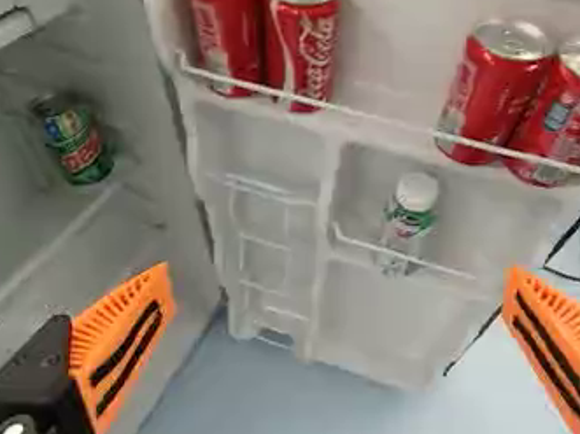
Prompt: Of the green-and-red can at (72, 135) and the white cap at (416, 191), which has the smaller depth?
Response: The white cap, it seems.

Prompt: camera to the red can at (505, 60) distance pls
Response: It's 0.27 m away.

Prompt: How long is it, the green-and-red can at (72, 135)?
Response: 0.12 m or so.

